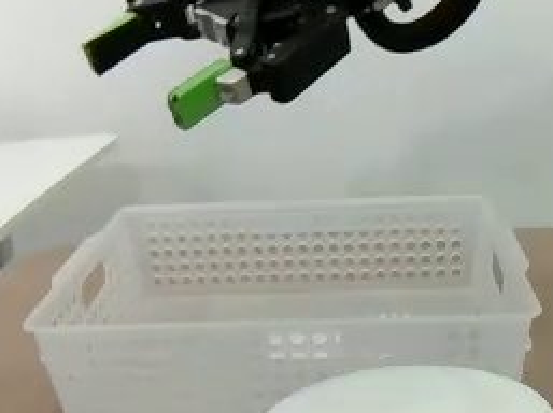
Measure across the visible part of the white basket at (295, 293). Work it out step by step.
Real span: about 29.3 cm
Opposite edges: (26, 322), (538, 305)
Span in the image = sqrt((538 - 26)^2 + (322 - 305)^2) = 512 px
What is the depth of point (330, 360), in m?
0.41
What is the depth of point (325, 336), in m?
0.40
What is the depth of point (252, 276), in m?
0.60
